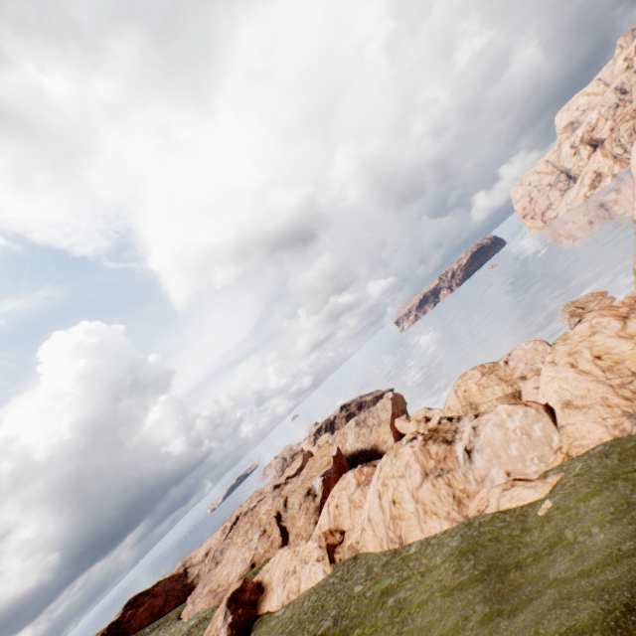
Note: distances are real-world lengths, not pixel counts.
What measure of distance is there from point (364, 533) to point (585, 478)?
19.6 meters

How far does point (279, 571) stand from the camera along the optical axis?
3581 cm

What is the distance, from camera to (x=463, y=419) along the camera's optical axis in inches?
1073

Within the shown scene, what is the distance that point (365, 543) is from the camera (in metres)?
28.4

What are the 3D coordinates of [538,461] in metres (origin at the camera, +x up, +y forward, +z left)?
(-9.74, 21.56, -14.93)

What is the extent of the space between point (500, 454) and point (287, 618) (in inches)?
807

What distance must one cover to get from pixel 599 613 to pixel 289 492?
64.2m

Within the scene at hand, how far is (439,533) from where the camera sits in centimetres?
2228

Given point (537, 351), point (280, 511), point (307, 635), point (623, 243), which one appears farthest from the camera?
point (623, 243)

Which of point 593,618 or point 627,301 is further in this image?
point 627,301

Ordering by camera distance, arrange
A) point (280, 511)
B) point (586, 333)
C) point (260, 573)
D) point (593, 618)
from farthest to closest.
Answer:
point (280, 511) → point (260, 573) → point (586, 333) → point (593, 618)

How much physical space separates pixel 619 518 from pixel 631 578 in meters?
5.07

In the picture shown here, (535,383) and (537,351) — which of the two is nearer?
(535,383)

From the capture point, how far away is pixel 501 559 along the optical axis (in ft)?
47.2

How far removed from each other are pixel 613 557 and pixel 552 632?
11.7ft

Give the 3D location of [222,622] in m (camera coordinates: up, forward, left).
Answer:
(-30.20, 31.53, 9.51)

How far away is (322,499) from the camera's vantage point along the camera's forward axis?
5231 centimetres

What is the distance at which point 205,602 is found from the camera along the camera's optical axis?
47.2 metres

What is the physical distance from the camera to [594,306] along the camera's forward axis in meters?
58.7

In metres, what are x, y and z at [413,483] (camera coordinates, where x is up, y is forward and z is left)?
(-13.30, 25.56, -7.71)

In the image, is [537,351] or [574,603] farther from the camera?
[537,351]

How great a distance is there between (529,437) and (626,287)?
5484 centimetres

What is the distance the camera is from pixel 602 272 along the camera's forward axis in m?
69.2
